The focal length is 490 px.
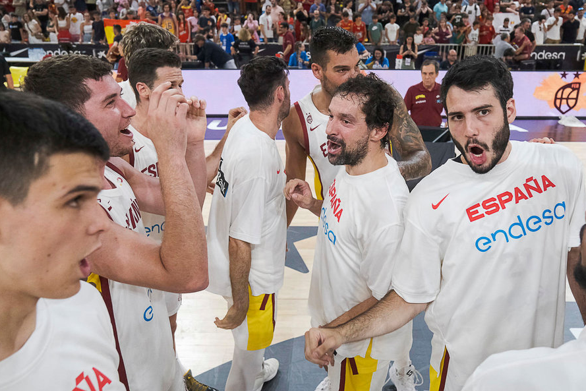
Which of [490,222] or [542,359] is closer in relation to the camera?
[542,359]

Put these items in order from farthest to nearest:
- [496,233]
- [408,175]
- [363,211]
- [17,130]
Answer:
[408,175] → [363,211] → [496,233] → [17,130]

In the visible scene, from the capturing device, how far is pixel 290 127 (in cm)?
376

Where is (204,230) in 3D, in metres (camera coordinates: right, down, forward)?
(-0.34, 0.13, 1.86)

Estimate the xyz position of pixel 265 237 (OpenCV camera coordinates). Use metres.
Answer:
(-0.17, 0.26, 3.06)

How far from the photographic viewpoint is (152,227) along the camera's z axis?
3250 mm

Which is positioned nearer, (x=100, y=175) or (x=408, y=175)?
(x=100, y=175)

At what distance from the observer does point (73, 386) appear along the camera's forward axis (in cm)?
133

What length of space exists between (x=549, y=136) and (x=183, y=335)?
852 cm

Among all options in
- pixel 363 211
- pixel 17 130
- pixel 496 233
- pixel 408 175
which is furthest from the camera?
pixel 408 175

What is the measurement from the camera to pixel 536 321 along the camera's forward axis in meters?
2.15

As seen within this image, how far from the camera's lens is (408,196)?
2462 millimetres

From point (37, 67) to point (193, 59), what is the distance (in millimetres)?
11406

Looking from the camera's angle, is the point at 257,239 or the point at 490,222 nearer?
the point at 490,222

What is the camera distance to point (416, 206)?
2.20 m

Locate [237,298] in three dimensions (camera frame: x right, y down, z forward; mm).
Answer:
(-328, 612, 2928)

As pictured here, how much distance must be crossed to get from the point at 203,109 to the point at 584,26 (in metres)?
16.6

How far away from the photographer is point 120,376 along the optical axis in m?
2.06

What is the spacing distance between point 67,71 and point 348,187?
4.73 feet

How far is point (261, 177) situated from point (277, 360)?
1.70 m

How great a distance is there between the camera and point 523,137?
9.49 m

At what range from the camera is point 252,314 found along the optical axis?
3.07 meters

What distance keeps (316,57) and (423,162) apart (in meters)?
1.12
